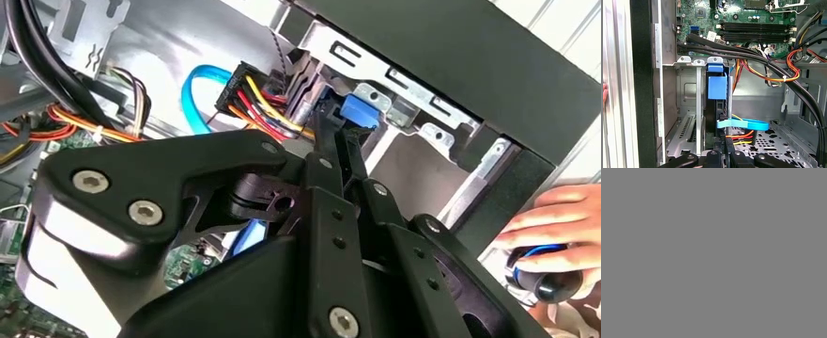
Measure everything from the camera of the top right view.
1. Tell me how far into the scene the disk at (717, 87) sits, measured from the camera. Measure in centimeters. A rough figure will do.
Around 16 cm.
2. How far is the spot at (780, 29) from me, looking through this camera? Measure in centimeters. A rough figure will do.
It's 28 cm away.
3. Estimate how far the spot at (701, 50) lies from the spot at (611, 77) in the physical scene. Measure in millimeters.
~231 mm
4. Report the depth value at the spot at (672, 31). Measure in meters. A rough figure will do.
About 0.26 m from the camera.
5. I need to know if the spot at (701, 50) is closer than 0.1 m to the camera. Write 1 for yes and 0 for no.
0
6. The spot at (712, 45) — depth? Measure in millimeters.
218 mm or so.
